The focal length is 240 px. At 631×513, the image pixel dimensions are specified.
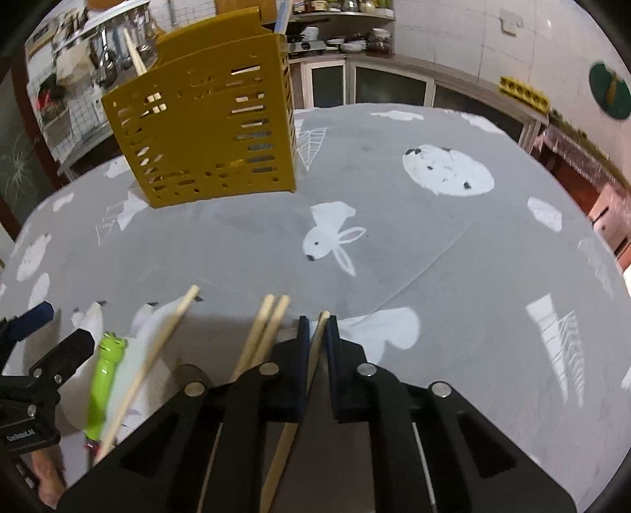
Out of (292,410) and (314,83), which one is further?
(314,83)

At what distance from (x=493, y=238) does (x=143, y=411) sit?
0.890 feet

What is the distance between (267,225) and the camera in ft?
0.57

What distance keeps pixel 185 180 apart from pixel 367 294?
0.18 meters

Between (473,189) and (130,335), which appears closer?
(130,335)

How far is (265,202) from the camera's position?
190mm

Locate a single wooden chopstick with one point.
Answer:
(320, 324)

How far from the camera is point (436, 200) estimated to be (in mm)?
183

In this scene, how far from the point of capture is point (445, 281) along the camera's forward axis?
139 millimetres

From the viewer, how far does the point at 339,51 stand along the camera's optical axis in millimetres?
1064

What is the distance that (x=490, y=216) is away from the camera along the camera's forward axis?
0.563 feet

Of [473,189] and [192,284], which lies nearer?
[192,284]

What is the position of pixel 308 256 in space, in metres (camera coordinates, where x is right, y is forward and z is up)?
(-0.005, 0.155, 0.002)

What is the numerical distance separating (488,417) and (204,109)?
0.864ft

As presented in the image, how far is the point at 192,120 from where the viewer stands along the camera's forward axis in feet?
0.46

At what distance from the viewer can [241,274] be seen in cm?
14.9

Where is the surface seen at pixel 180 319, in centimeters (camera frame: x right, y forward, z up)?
(-8.4, 13.1, -3.8)

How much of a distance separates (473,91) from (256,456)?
1203 mm
